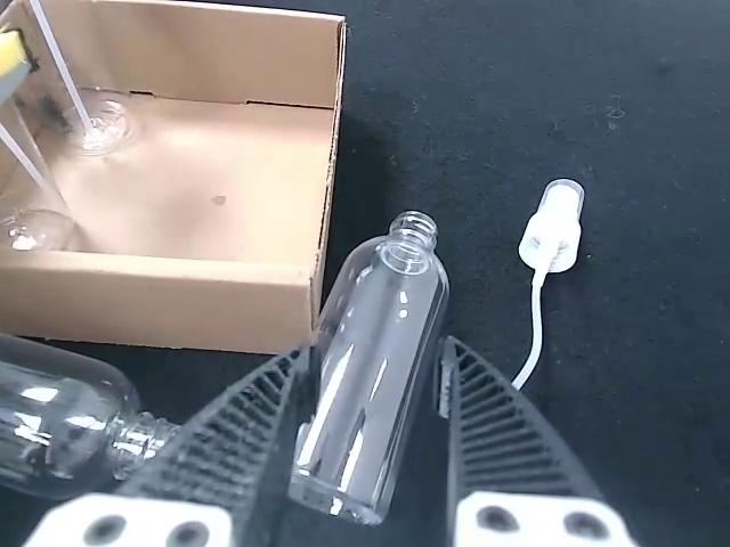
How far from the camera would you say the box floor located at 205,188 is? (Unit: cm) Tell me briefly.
24.4 centimeters.
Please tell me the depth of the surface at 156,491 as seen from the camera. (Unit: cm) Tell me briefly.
Maybe 8.5 centimeters.
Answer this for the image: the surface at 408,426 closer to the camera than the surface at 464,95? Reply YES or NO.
YES
